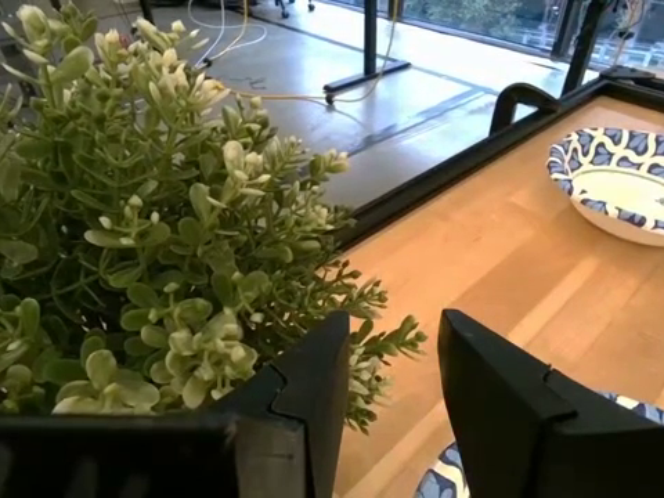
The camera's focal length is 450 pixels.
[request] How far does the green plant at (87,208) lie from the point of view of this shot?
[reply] 12cm
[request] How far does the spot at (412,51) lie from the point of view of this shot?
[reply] 324cm
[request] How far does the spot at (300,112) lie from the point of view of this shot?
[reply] 251cm
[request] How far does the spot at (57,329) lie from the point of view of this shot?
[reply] 12cm
